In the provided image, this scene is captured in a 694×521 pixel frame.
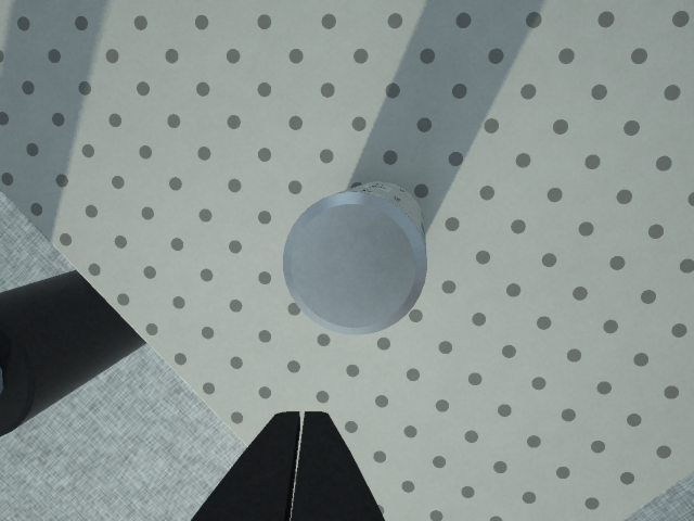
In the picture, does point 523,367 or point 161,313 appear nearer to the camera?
point 523,367

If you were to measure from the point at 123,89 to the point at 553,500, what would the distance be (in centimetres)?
36.2

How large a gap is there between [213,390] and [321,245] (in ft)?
0.657

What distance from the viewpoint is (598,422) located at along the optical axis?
0.336 meters

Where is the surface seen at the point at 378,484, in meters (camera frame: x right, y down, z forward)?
(0.020, 0.143, 0.361)

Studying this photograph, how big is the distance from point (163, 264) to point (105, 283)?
42 mm

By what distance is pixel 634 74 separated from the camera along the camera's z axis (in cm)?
30.2

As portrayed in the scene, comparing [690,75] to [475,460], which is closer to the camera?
[690,75]

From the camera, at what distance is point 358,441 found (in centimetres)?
35.8

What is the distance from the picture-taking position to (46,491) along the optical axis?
1.287m

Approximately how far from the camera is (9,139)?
35.4 centimetres

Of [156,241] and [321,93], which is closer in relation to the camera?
[321,93]

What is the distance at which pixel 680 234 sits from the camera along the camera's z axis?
0.313 m

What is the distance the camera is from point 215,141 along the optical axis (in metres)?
0.337

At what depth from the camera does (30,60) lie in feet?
1.127

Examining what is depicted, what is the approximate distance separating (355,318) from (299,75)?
0.177 m

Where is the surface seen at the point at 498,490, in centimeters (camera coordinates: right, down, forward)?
(9.4, 14.2, 35.1)
